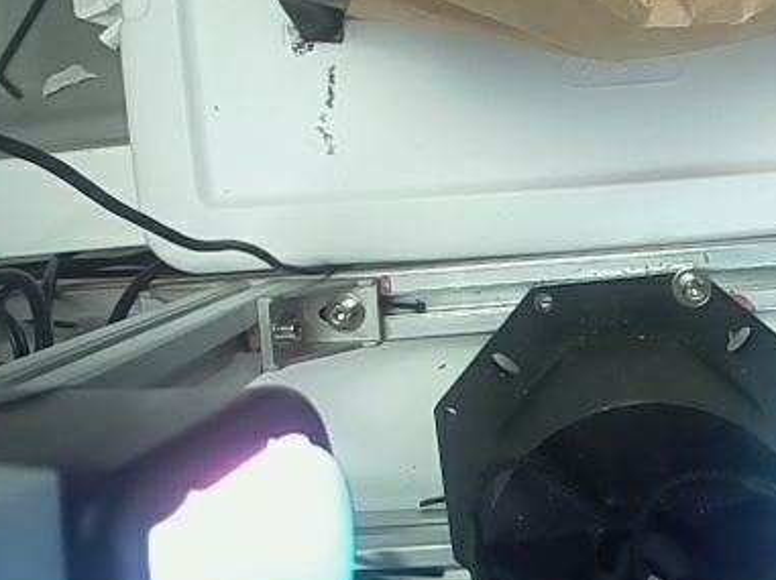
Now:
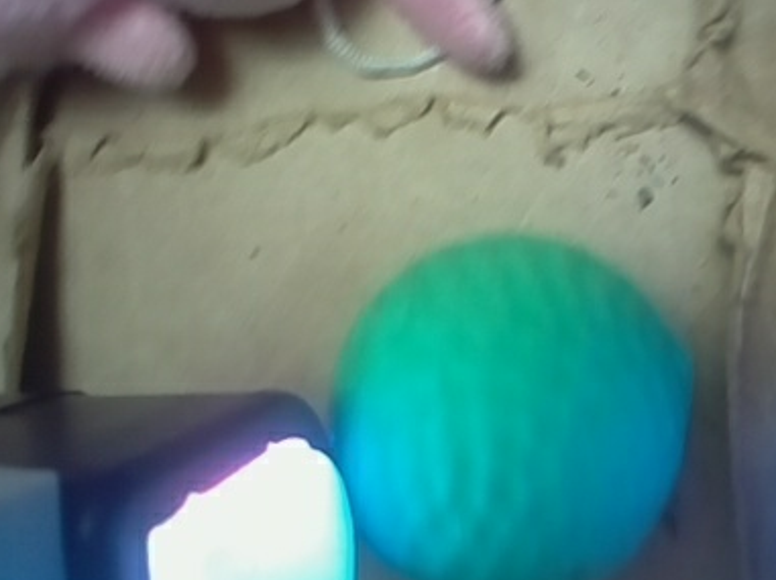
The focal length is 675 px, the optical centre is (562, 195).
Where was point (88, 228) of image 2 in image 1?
out of view
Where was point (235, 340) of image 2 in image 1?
out of view
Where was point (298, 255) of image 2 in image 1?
out of view
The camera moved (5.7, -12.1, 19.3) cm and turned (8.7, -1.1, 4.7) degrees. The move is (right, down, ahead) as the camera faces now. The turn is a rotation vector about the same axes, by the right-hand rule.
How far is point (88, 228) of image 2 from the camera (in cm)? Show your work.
Same point in image 1: out of view, so can't triangulate
Depth ≈ 10.0 cm
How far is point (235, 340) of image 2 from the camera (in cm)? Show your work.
Same point in image 1: out of view, so can't triangulate
Depth ≈ 9.8 cm
